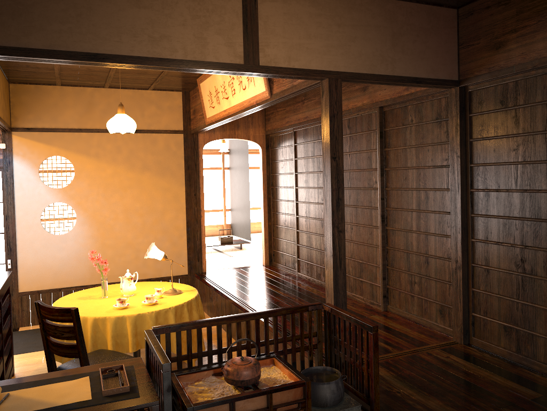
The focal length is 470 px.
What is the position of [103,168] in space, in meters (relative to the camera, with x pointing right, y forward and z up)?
(-2.26, 6.30, 0.30)

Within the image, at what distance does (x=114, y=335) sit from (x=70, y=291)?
2696 millimetres

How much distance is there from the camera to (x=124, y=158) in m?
6.40

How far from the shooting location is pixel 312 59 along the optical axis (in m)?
3.15

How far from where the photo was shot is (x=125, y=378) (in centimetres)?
238

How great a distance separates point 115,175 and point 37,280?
1.64 meters

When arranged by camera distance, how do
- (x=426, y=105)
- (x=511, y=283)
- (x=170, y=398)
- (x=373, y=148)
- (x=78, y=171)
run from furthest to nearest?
1. (x=78, y=171)
2. (x=373, y=148)
3. (x=426, y=105)
4. (x=511, y=283)
5. (x=170, y=398)

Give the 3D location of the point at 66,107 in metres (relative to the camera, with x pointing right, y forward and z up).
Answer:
(-2.67, 6.11, 1.09)

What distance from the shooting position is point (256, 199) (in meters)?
16.3

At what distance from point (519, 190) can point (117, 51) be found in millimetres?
2749

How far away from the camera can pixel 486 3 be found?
11.1 ft

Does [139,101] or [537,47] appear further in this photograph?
[139,101]

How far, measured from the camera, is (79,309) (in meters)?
4.08

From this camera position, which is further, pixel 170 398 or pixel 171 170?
pixel 171 170

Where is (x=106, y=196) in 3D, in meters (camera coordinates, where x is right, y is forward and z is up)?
(-2.23, 6.32, -0.06)

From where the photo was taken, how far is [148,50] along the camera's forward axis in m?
2.72

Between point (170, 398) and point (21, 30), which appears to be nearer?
point (170, 398)

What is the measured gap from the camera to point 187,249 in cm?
676

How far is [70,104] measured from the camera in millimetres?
6123

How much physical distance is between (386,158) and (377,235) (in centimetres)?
77

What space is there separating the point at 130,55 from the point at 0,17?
0.65m

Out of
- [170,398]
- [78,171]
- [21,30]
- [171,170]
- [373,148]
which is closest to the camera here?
[170,398]

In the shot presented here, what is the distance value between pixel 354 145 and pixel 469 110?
1.56 metres
